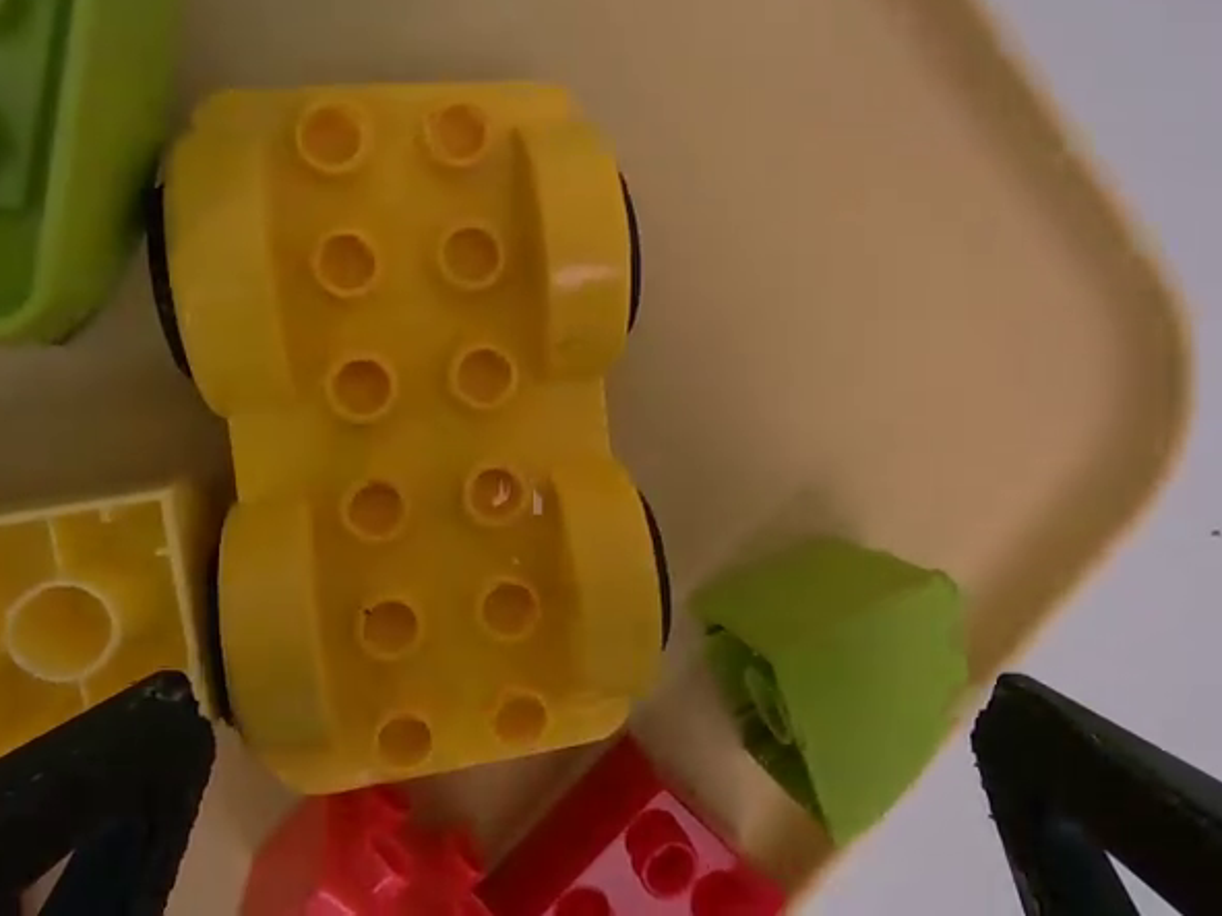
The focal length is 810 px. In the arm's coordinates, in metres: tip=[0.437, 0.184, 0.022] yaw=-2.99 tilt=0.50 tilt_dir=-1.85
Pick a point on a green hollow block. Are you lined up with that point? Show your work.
Green hollow block: at (836, 648)
Spot straight below the gripper: (556, 670)
Offset right in the image ≈ 0.041 m
Offset up in the image ≈ 0.002 m
Image right, in the arm's axes = (cos(yaw), sin(yaw)) = (cos(-2.99), sin(-2.99)) = (-0.989, -0.151)
Image up, in the arm's axes = (-sin(yaw), cos(yaw)) = (0.151, -0.989)
Move = offset right × image right + offset up × image up = 0.041 × (-0.989, -0.151) + 0.002 × (0.151, -0.989) = (-0.040, -0.008) m
Goal = tip + move = (0.437, 0.184) + (-0.040, -0.008) = (0.397, 0.176) m
Distance to move = √((-0.040)² + (-0.008)²) = 0.041 m
Lined up (within 0.02 m)? 0.041 ≥ 0.02, so no
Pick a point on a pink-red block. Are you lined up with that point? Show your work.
Pink-red block: at (348, 855)
Spot straight below the gripper: (556, 670)
Offset right in the image ≈ -0.029 m
Offset up in the image ≈ -0.024 m
Image right, in the arm's axes = (cos(yaw), sin(yaw)) = (cos(-2.99), sin(-2.99)) = (-0.989, -0.151)
Image up, in the arm's axes = (-sin(yaw), cos(yaw)) = (0.151, -0.989)
Move = offset right × image right + offset up × image up = -0.029 × (-0.989, -0.151) + (-0.024) × (0.151, -0.989) = (0.025, 0.028) m
Goal = tip + move = (0.437, 0.184) + (0.025, 0.028) = (0.462, 0.212) m
Distance to move = √(0.025² + 0.028²) = 0.038 m
Lined up (within 0.02 m)? 0.038 ≥ 0.02, so no
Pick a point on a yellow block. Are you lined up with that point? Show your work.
Yellow block: at (404, 255)
Spot straight below the gripper: (556, 670)
Offset right in the image ≈ -0.021 m
Offset up in the image ≈ 0.058 m
Image right, in the arm's axes = (cos(yaw), sin(yaw)) = (cos(-2.99), sin(-2.99)) = (-0.989, -0.151)
Image up, in the arm's axes = (-sin(yaw), cos(yaw)) = (0.151, -0.989)
Move = offset right × image right + offset up × image up = -0.021 × (-0.989, -0.151) + 0.058 × (0.151, -0.989) = (0.030, -0.054) m
Goal = tip + move = (0.437, 0.184) + (0.030, -0.054) = (0.467, 0.130) m
Distance to move = √(0.030² + (-0.054)²) = 0.062 m
Lined up (within 0.02 m)? 0.062 ≥ 0.02, so no
